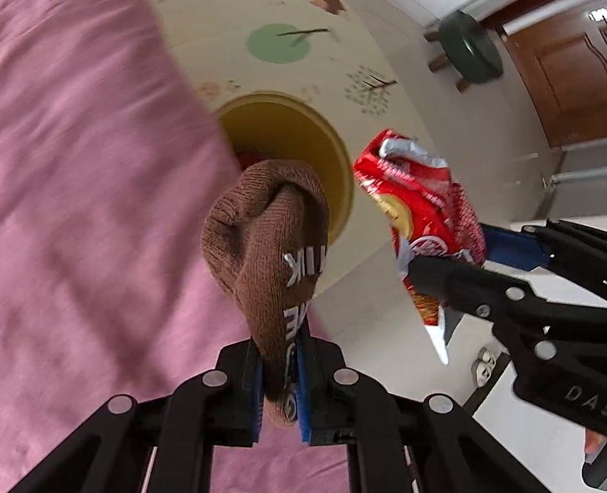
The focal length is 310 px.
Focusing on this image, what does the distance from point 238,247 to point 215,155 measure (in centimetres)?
11.8

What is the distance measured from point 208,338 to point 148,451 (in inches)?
4.52

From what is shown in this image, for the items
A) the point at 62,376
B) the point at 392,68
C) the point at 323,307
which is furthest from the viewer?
the point at 392,68

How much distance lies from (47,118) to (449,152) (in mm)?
1250

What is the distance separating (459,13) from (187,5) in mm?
1070

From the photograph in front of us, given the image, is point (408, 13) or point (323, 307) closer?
point (323, 307)

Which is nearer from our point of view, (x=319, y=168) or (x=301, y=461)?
(x=301, y=461)

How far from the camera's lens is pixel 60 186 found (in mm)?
140

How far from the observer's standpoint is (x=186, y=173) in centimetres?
18.1

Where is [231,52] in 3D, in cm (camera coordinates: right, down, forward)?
(-18.9, -53.3, 70.4)

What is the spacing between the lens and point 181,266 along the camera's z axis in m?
0.175

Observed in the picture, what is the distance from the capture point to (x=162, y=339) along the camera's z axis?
167 mm

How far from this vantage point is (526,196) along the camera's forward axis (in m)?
1.420

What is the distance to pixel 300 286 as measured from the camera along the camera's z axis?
9.8cm

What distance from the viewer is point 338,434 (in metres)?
0.068

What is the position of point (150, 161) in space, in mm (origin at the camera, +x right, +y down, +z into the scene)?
(-95, -53, 169)

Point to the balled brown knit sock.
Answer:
[274,235]

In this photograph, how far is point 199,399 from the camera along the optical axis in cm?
6.7
